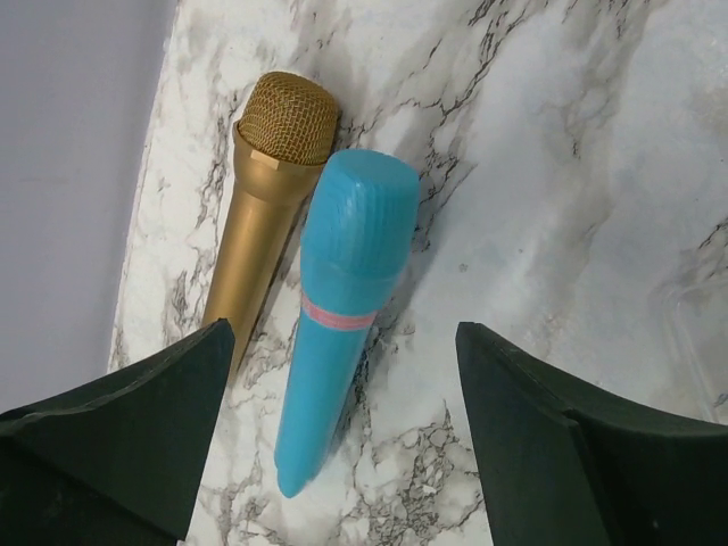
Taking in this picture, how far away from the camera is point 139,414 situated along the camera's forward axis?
88 millimetres

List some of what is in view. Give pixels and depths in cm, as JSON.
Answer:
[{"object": "gold microphone", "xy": [267, 216], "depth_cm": 22.9}, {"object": "blue microphone", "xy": [347, 262], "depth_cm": 16.6}]

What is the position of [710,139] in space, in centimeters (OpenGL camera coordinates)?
(11.5, 4.6, -14.7)

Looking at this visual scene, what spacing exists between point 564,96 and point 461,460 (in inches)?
7.02

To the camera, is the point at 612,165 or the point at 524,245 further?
the point at 524,245

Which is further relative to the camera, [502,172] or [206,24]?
[206,24]

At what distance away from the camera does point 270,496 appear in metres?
0.34

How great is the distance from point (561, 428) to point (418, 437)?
18.3 cm

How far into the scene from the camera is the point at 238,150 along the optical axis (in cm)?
21.2

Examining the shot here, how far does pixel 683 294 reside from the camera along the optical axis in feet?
0.53

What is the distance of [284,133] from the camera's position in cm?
20.1

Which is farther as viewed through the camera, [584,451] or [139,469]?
[139,469]

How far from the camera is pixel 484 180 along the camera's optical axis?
19.4cm

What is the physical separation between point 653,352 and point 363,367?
0.14 m

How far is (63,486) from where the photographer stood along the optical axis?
6.6 cm

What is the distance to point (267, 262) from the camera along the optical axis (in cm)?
25.3

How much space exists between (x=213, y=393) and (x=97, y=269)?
0.32 m

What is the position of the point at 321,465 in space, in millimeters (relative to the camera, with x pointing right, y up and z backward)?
(-29, -120, -285)
